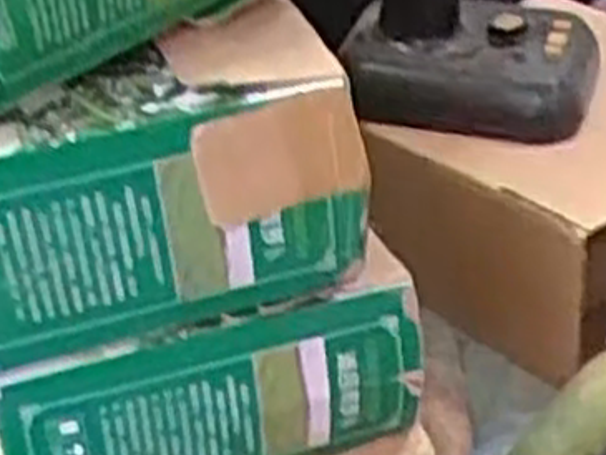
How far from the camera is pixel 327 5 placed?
48.80 inches

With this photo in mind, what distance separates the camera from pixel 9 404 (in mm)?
777

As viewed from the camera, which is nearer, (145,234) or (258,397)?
(145,234)

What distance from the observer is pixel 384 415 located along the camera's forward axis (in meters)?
0.867

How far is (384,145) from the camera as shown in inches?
48.02

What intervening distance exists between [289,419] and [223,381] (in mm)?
60

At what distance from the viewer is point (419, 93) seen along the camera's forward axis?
1212 mm

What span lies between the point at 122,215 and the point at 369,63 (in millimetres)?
534

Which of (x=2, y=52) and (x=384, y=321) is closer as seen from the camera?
(x=2, y=52)

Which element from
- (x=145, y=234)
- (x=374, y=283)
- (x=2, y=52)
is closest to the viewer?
(x=2, y=52)

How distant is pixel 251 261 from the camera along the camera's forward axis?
0.769 metres

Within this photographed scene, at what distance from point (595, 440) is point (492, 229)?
225 millimetres

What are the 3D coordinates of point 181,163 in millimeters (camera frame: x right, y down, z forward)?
(-66, -35, 720)

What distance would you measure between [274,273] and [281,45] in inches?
5.40

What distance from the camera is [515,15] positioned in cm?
126.6

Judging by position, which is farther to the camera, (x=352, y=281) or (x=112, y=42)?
(x=352, y=281)

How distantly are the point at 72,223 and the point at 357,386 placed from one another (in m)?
0.229

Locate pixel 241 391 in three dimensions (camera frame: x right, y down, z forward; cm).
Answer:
(-3.9, 10.4, 82.2)

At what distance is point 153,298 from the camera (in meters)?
0.760

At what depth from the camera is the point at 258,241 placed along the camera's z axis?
30.03 inches

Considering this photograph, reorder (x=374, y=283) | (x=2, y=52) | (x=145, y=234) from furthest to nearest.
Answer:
(x=374, y=283)
(x=145, y=234)
(x=2, y=52)

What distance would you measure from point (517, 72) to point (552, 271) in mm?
197

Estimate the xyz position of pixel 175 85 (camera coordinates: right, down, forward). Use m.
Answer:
(-0.071, -0.080, 0.739)
